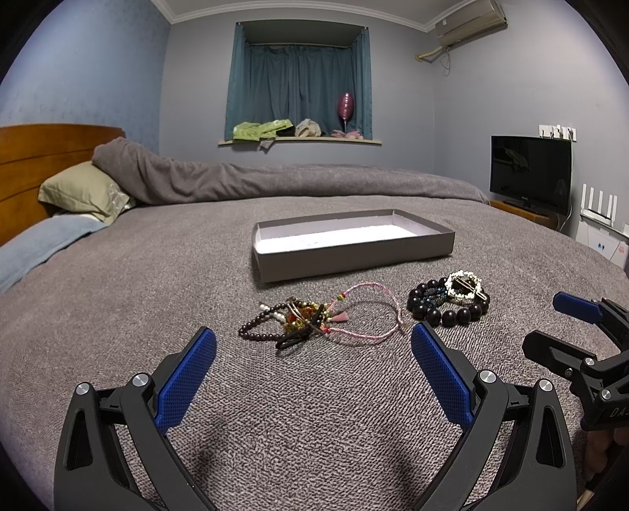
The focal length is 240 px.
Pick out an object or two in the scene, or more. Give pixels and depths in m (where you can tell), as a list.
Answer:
- grey bed (118, 283): 0.276 m
- pink cord (374, 311)
- shallow grey tray (354, 258): 0.295 m

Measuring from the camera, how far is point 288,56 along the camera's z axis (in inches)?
86.88

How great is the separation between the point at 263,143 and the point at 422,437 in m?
2.374

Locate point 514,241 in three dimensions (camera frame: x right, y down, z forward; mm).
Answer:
(444, -40, 402)

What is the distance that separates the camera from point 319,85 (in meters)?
2.422

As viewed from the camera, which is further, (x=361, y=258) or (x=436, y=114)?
(x=436, y=114)

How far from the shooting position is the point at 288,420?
0.407 ft

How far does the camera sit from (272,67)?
2242 millimetres

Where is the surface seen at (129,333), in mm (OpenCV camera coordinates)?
(-187, 74, 183)

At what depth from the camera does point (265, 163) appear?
219.3cm

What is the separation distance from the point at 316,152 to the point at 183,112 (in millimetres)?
1436

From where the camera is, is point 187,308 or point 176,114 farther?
point 176,114

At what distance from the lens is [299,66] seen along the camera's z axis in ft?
7.505

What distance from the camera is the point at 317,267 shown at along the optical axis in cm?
28.7

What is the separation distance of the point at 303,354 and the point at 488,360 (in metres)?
0.151

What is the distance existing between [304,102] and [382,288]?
2.962 metres

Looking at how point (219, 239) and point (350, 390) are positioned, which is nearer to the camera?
point (350, 390)

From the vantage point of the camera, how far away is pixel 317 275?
11.68 inches
